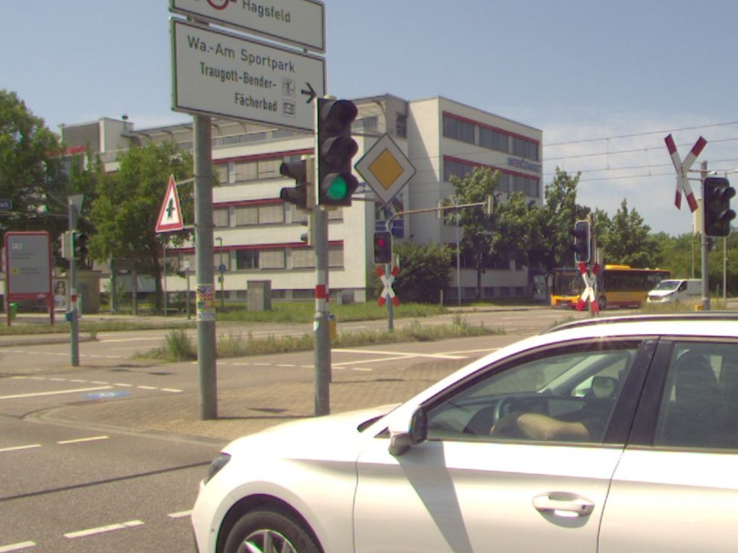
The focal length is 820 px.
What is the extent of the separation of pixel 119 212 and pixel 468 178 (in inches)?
933

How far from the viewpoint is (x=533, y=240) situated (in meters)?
58.6

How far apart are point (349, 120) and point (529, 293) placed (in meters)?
64.1

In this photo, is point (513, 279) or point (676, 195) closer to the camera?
point (676, 195)

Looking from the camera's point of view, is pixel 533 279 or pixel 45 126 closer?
pixel 533 279

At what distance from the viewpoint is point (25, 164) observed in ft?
221

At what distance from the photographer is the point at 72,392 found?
14.2m

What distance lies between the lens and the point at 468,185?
60.2 meters

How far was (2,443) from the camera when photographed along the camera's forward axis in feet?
31.0

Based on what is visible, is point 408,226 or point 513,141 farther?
point 513,141

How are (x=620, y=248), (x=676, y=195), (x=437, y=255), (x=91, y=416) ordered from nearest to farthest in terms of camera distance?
(x=91, y=416), (x=676, y=195), (x=437, y=255), (x=620, y=248)

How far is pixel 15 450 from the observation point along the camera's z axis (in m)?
8.99

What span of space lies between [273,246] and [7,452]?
2091 inches

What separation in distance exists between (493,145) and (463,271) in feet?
37.4

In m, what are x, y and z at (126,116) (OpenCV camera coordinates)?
(-20.75, -13.40, 76.15)

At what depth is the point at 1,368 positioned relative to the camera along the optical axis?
19.5 m

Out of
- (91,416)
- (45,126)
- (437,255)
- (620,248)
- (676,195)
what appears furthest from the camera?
(620,248)

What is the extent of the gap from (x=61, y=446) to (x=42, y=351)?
16.3 meters

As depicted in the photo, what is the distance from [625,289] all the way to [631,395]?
56.1 m

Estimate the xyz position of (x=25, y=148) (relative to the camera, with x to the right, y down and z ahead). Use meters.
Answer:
(-24.02, -8.71, 62.97)

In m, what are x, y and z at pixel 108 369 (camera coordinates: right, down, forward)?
(-5.51, 1.94, 18.69)

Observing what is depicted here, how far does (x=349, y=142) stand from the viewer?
9176 mm

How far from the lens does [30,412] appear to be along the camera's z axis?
12110 mm
